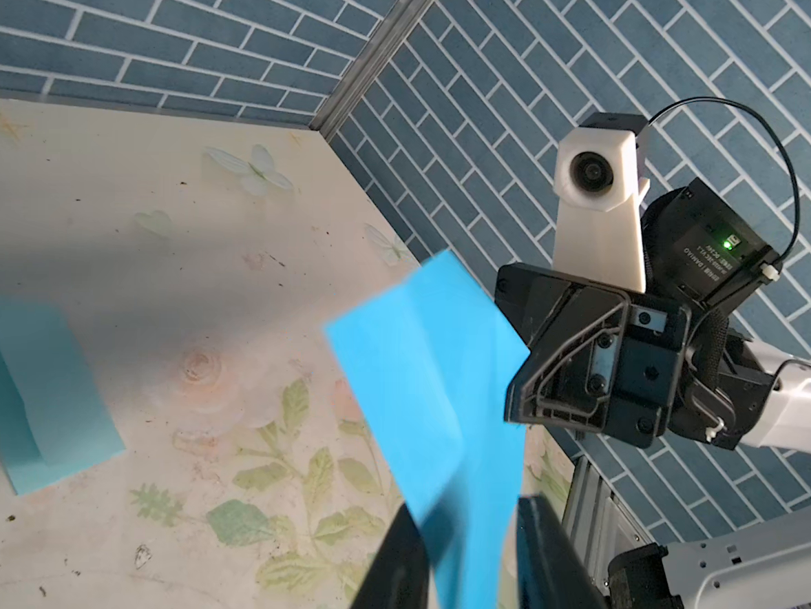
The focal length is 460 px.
### Does the TCP fall short of the paper seen at column 14, row 348 after 37 cm along its heading? Answer yes or no.
No.

### left or right of the gripper, the paper seen at column 14, row 348? Answer in a sentence.
It's left for the paper seen at column 14, row 348.

